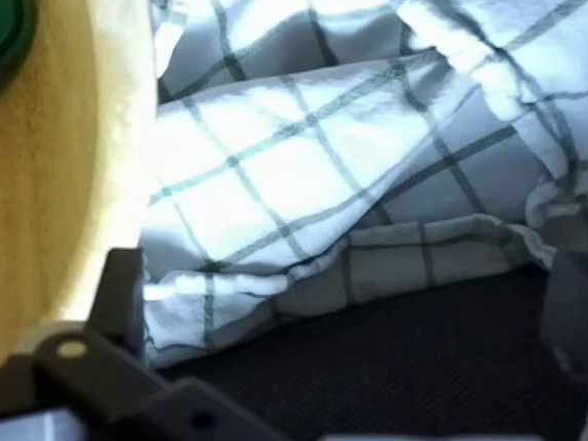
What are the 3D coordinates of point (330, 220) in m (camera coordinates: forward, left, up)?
(0.310, -0.014, 0.000)

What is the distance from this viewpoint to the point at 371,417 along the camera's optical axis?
0.962 feet

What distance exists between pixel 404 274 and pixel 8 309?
171 mm

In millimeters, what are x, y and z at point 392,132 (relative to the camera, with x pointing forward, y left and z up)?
(286, -36, 33)

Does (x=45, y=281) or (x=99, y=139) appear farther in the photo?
(x=45, y=281)

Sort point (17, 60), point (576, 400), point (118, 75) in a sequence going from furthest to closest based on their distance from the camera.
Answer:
1. point (17, 60)
2. point (576, 400)
3. point (118, 75)

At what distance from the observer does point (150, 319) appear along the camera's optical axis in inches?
13.11

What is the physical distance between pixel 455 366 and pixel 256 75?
136 mm

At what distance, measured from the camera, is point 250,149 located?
293 mm

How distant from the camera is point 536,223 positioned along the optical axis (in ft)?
1.04

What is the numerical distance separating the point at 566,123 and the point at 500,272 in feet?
0.22

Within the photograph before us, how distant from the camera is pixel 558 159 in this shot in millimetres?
309

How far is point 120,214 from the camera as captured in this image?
188mm

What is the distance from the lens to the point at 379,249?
33.7cm

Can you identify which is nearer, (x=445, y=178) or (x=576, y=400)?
(x=576, y=400)

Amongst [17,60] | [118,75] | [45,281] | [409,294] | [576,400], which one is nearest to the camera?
[118,75]

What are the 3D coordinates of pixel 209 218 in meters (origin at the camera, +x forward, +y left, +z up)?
(0.313, 0.036, 0.001)

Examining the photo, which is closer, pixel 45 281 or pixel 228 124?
pixel 45 281

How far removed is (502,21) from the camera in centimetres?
26.8

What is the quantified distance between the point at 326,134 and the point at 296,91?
0.02 m

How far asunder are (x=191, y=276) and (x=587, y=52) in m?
0.17

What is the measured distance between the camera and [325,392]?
30.9cm

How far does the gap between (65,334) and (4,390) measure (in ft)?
0.04
